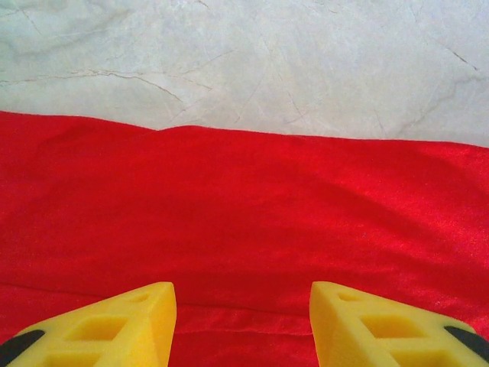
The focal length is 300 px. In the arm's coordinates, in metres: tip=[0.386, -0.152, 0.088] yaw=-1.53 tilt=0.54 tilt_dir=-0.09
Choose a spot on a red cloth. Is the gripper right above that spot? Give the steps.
Red cloth: pixel (240, 217)
Going straight down, the gripper lands at: (231, 262)
Offset right in the picture ≈ 0.004 m
Offset up in the picture ≈ 0.023 m
Picture right, in the arm's axes = (cos(yaw), sin(yaw)) = (cos(-1.53), sin(-1.53)) = (0.041, -0.999)
Picture up, in the arm's axes = (-sin(yaw), cos(yaw)) = (0.999, 0.041)
Move = offset right × picture right + offset up × picture up = 0.004 × (0.041, -0.999) + 0.023 × (0.999, 0.041) = (0.023, -0.003) m
Goal = tip + move = (0.386, -0.152) + (0.023, -0.003) = (0.409, -0.155) m
Distance to move = √(0.023² + (-0.003)²) = 0.023 m
Lined up (within 0.02 m)? 0.023 ≥ 0.02, so no
